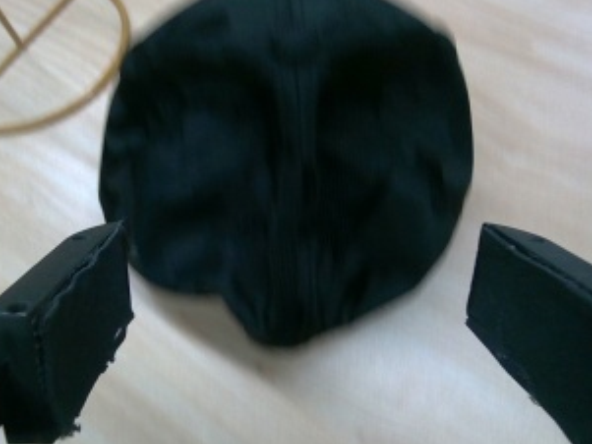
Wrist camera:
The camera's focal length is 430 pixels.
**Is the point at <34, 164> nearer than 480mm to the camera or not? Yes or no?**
Yes.

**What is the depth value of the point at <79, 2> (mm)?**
Depth: 327mm.

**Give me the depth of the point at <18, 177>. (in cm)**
Approximately 26.5cm.

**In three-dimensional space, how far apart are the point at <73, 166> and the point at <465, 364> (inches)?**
Just about 10.3in.

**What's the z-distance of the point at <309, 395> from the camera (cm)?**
Approximately 22.4cm.

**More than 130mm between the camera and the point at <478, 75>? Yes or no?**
Yes.

